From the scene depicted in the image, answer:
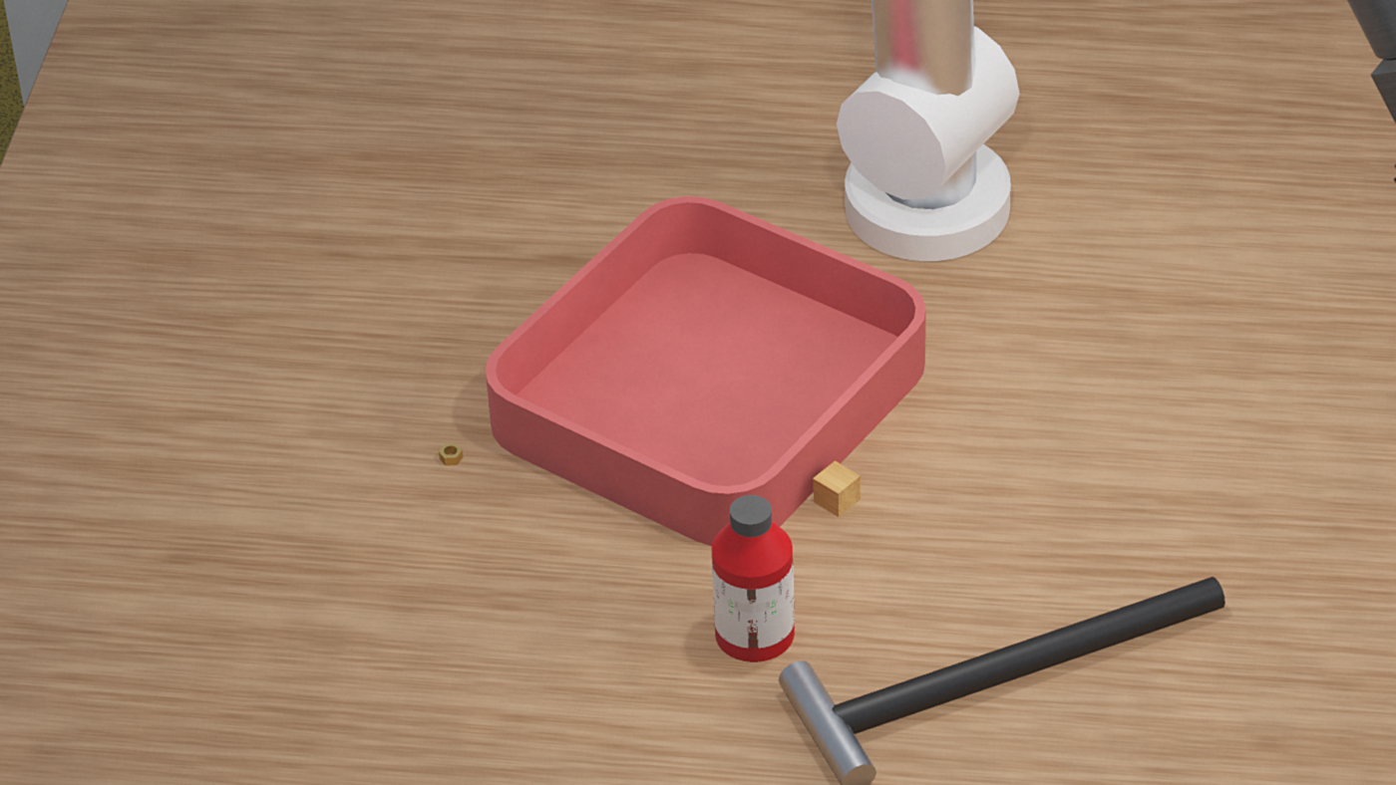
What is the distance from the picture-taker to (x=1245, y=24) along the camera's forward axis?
3.390 m

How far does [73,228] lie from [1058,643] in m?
0.940

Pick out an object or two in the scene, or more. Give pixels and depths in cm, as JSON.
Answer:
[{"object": "bin", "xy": [706, 366], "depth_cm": 308.3}, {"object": "nut", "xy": [451, 450], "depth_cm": 302.1}]

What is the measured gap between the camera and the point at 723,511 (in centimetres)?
291.2

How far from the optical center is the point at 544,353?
121.19 inches

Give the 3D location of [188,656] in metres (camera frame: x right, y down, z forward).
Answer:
(-0.375, 0.195, 2.872)

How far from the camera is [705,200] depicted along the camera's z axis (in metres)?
3.149

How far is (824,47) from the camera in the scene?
11.108 feet

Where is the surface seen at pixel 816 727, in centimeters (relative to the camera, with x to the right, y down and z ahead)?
(8.4, 23.8, 277.1)

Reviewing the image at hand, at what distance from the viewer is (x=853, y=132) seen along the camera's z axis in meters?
3.130

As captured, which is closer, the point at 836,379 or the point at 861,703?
the point at 861,703

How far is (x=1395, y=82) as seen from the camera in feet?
9.095

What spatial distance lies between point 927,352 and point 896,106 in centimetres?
19.6

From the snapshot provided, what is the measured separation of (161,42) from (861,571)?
89.7 cm

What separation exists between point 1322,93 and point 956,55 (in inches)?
16.06

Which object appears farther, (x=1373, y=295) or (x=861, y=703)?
(x=1373, y=295)

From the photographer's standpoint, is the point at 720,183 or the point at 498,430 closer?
the point at 498,430

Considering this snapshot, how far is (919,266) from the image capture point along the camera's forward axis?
3.168 metres
